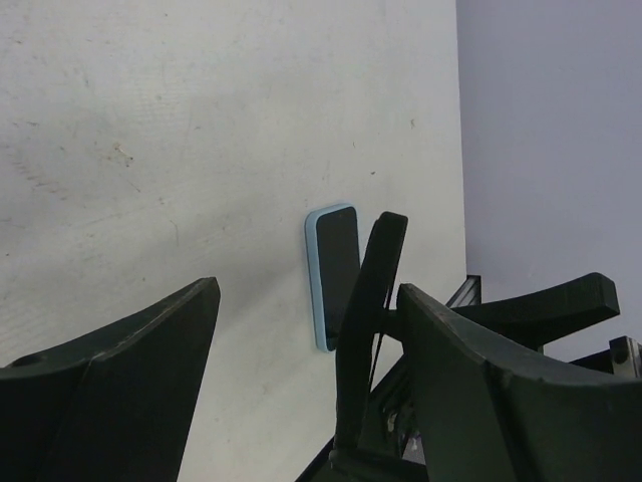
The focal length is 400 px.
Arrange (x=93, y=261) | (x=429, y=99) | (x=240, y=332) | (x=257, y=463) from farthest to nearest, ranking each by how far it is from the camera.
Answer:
1. (x=429, y=99)
2. (x=257, y=463)
3. (x=240, y=332)
4. (x=93, y=261)

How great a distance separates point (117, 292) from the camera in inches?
9.74

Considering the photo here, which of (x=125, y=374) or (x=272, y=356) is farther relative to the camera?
(x=272, y=356)

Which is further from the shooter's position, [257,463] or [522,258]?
[522,258]

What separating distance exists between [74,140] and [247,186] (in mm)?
129

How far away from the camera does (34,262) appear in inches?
8.31

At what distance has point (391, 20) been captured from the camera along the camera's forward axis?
0.47 m

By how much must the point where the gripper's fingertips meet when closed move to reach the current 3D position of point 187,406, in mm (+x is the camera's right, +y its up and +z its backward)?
(-36, -33, 28)

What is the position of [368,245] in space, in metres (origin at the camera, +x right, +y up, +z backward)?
(0.021, 0.000, -0.167)

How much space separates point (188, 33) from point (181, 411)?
0.821 feet

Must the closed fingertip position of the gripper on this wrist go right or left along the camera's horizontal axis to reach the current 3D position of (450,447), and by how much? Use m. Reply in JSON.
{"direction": "right", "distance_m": 0.035}

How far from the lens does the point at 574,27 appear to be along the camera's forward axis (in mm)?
571

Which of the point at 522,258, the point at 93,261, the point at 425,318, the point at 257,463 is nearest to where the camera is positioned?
the point at 425,318

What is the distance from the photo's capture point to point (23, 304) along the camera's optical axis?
20.9cm

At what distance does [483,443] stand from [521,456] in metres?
0.01

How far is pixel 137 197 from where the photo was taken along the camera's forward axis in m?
0.25

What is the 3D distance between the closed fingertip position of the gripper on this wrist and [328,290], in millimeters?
254

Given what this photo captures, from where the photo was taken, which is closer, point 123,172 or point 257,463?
point 123,172

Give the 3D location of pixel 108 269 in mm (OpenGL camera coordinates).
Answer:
(-130, -15, -242)

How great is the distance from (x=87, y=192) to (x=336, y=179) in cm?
24.3

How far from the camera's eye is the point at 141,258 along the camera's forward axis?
0.845 feet

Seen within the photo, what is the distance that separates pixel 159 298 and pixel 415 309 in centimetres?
20.3

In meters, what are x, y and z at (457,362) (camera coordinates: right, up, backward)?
(0.031, -0.026, -0.086)

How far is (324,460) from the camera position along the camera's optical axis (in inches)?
17.59

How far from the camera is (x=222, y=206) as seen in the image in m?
0.30

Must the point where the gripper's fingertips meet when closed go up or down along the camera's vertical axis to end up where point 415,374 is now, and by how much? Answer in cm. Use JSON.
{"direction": "down", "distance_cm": 2.3}

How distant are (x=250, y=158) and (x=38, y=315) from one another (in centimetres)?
18.2
